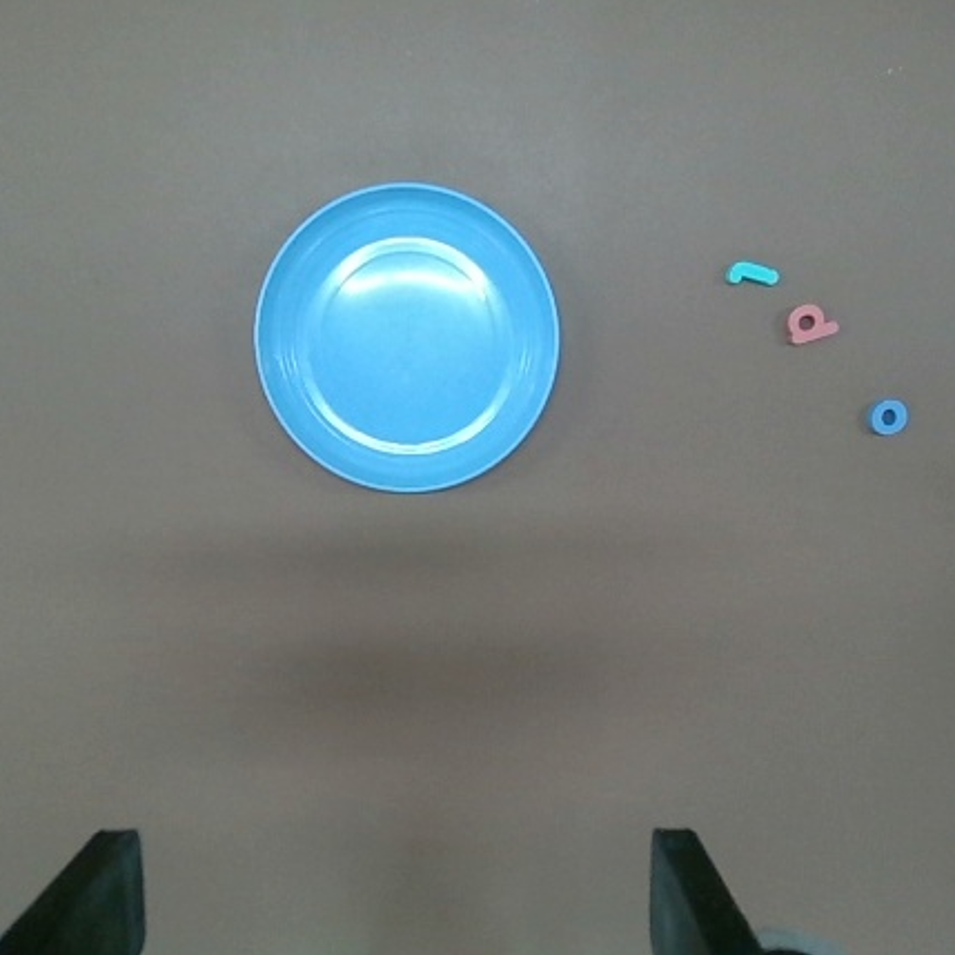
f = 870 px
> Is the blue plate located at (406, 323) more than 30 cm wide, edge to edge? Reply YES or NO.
NO
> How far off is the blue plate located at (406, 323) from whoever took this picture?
578 mm
